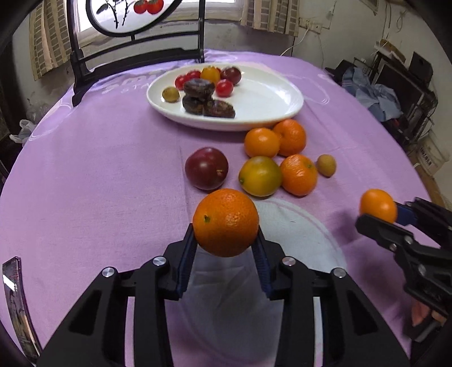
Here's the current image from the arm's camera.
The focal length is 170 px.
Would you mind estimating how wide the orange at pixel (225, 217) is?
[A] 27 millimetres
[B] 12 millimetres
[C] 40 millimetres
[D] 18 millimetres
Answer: C
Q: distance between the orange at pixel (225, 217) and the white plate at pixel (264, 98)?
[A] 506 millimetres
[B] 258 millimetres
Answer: B
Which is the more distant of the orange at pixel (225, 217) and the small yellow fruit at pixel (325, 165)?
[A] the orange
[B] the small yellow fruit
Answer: B
